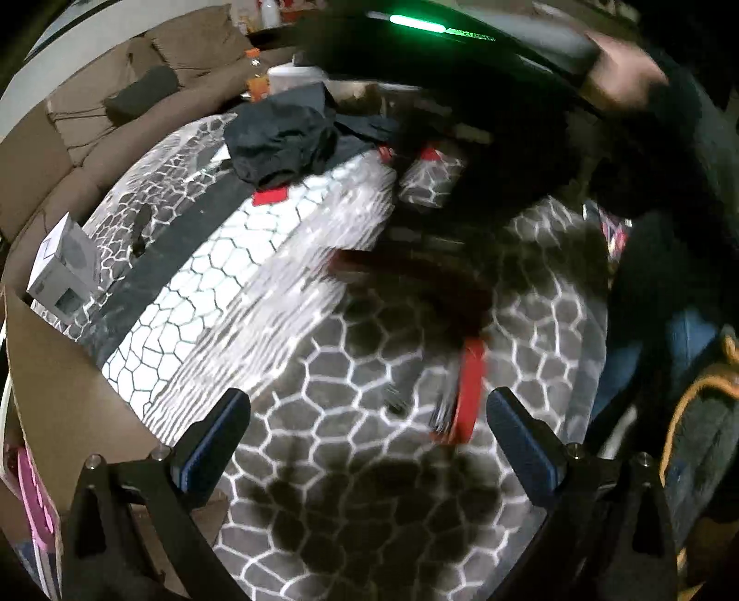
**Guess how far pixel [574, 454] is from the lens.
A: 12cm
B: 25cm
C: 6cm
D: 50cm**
C

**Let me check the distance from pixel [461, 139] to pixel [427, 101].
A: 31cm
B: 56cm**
A

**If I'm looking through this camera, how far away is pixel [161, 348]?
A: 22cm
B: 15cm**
A

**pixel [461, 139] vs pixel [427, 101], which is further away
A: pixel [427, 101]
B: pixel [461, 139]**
B

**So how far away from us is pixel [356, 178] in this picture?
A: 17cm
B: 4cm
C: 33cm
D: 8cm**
C

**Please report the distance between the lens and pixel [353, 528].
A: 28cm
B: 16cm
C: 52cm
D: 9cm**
B

